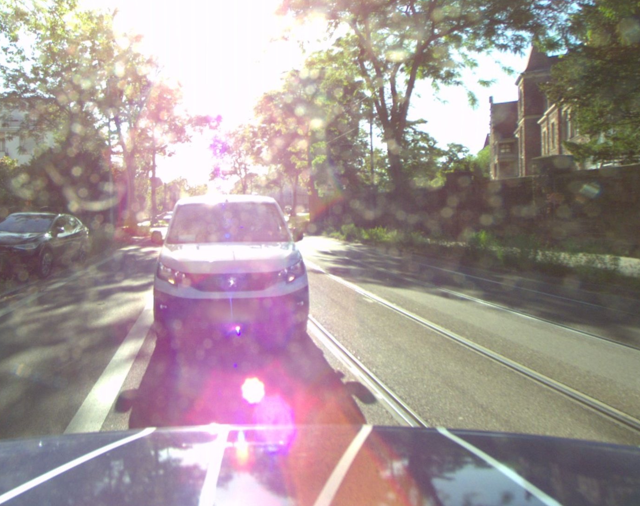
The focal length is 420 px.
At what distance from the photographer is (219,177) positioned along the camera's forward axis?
228 feet

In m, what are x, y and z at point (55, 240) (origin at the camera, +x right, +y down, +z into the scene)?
(-6.88, -0.27, 9.70)

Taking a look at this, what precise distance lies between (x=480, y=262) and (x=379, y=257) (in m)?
3.71

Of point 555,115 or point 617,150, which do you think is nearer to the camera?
point 617,150

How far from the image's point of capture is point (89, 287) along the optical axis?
29.1 feet

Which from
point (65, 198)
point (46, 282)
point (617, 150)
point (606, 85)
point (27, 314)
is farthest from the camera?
point (65, 198)

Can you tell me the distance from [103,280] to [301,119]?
779 inches

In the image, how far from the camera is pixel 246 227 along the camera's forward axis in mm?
6201

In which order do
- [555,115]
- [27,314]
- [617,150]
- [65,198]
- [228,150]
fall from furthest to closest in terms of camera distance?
[228,150] > [555,115] > [65,198] > [617,150] > [27,314]

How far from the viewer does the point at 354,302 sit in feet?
26.0

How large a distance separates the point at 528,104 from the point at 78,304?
65.5 m

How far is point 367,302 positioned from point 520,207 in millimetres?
9967

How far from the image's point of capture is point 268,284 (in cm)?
437

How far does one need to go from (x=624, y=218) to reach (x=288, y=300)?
36.4 feet

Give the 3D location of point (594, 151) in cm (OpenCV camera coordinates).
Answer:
(1023, -407, 1900)

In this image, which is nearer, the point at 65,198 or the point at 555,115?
the point at 65,198

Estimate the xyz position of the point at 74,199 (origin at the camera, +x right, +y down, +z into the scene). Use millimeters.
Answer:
(-15793, -3347, 24094)

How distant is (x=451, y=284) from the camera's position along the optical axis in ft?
33.9

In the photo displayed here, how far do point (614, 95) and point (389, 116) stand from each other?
6638mm

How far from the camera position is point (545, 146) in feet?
186

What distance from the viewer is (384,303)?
793 cm

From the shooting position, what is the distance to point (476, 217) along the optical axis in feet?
58.8
